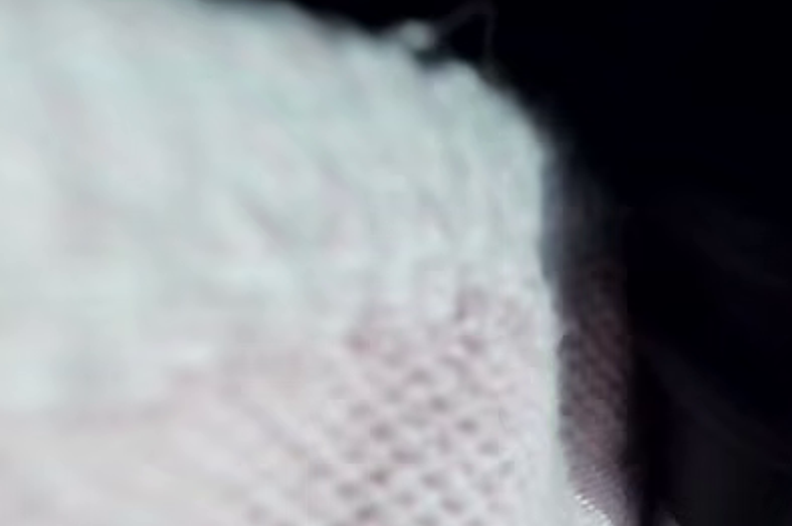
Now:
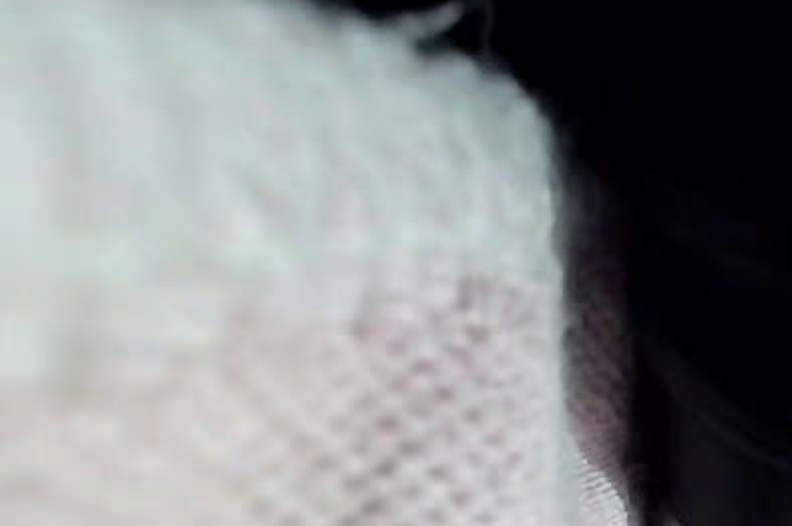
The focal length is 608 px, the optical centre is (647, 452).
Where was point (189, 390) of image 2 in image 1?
moved
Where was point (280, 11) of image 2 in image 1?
moved
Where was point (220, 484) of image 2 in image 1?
moved
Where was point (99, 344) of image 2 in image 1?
moved
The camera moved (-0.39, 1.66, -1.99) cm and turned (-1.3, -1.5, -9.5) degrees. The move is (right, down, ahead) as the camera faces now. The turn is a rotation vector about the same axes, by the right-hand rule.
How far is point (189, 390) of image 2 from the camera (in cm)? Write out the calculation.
In image 1: it moved, so can't triangulate
Estimated depth ≈ 5.1 cm
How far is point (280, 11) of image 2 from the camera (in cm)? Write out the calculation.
In image 1: it moved, so can't triangulate
Estimated depth ≈ 5.0 cm
